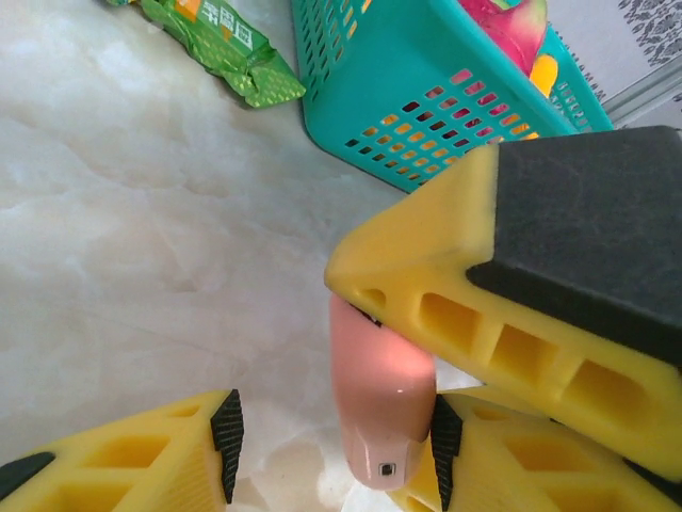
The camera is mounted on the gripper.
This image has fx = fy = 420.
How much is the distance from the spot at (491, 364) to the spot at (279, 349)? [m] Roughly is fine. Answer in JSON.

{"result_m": 0.11}

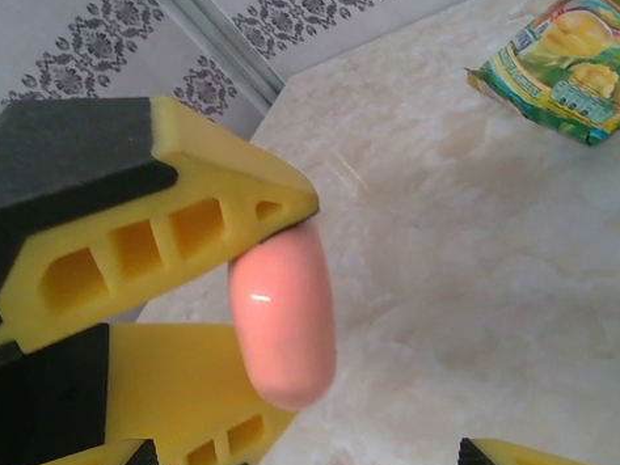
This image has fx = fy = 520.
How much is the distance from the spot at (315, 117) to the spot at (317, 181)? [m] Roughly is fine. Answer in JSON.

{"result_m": 0.13}

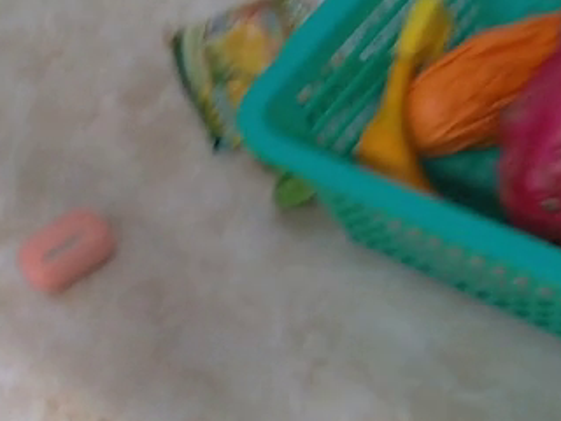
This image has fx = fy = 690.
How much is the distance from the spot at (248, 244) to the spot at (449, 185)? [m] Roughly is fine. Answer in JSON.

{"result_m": 0.12}

